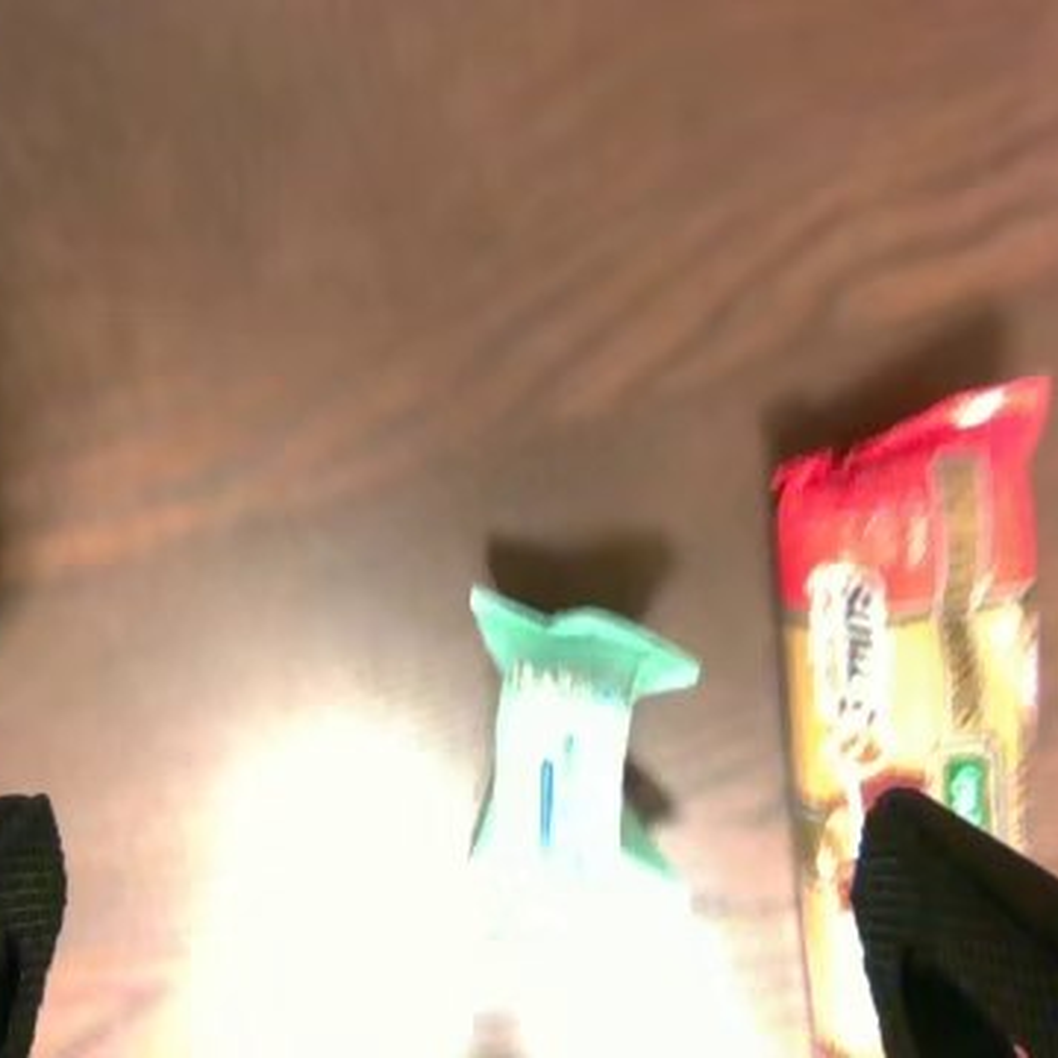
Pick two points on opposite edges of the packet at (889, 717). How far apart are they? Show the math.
True size ≈ 8.6 cm
Opposite edges: (789, 717), (1033, 717)
Apparent size = 1033 − 789 = 244 px
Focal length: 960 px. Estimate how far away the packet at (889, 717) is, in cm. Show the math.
Distance = focal length × true size ÷ apparent size = 960 × 8.6 ÷ 244 = 33.8 cm
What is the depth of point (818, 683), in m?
0.341
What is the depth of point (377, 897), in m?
0.399
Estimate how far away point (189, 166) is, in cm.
36.0
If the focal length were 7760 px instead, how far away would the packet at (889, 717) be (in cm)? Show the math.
Distance = focal length × true size ÷ apparent size = 7760 × 8.6 ÷ 244 = 273.5 cm
